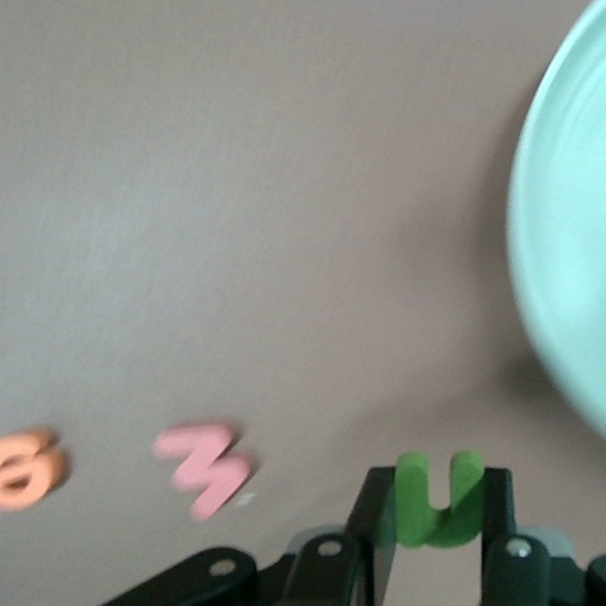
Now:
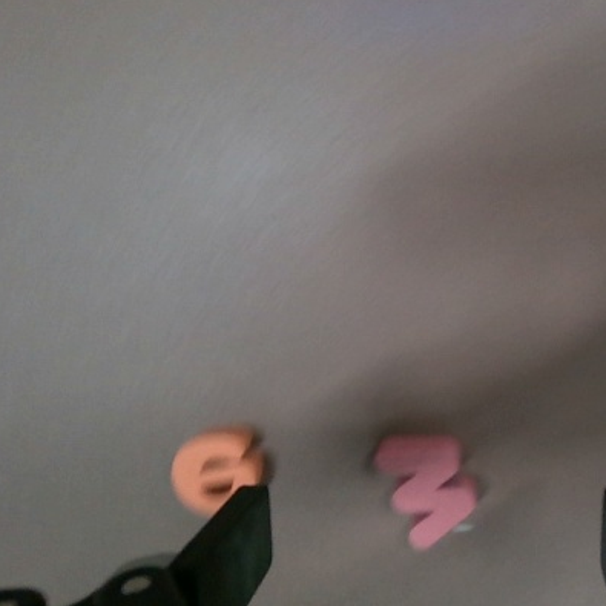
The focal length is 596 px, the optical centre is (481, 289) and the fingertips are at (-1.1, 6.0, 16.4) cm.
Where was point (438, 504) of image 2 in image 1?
[213, 478]
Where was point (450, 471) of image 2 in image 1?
[220, 449]
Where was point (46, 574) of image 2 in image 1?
out of view
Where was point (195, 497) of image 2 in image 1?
out of view
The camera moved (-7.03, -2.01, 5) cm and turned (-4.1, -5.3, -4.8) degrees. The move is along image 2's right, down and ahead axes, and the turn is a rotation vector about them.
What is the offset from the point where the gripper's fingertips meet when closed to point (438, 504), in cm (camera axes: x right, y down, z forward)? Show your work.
Match in image 1: (213, 478)
Lens distortion: small
Without the rotation = (213, 478) rotated by (4.1, 5.3, 4.8) degrees = (269, 407)
Disparity in x = 269 − 438 = -169 px
Pixels from centre = 269 − 481 = -212 px
Depth = (focal length × move right − pixels from centre × move ahead) ÷ disparity = (596 × (-7.03) − (-212) × 5) ÷ (-169) = (-4189.88 − (-1060)) ÷ (-169) = -3129.88 ÷ (-169) = 18.5 cm
Right of the camera = (x − centre x) × depth ÷ focal length = (438 − 481) × 18.5 ÷ 596 = -1.3 cm
Down from the camera = (y − centre y) × depth ÷ focal length = (504 − 289) × 18.5 ÷ 596 = 6.7 cm
Offset = (right, down, depth) − fingertips = (-1.3, 6.7, 18.5) − (-1.1, 6.0, 16.4) = (-0.2, 0.7, 2.1) cm
Between the fingers? no
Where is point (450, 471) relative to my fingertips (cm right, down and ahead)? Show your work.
Match in image 1: (220, 449)
Lens distortion: small
Without the rotation = (220, 449) rotated by (4.1, 5.3, 4.8) degrees = (277, 380)
Disparity in x = 277 − 450 = -173 px
Pixels from centre = 277 − 481 = -204 px
Depth = (focal length × move right − pixels from centre × move ahead) ÷ disparity = (596 × (-7.03) − (-204) × 5) ÷ (-173) = (-4189.88 − (-1020)) ÷ (-173) = -3169.88 ÷ (-173) = 18.3 cm
Right of the camera = (x − centre x) × depth ÷ focal length = (450 − 481) × 18.3 ÷ 596 = -1.0 cm
Down from the camera = (y − centre y) × depth ÷ focal length = (471 − 289) × 18.3 ÷ 596 = 5.6 cm
Offset = (right, down, depth) − fingertips = (-1.0, 5.6, 18.3) − (-1.1, 6.0, 16.4) = (0.1, -0.4, 1.9) cm
Between the fingers? no
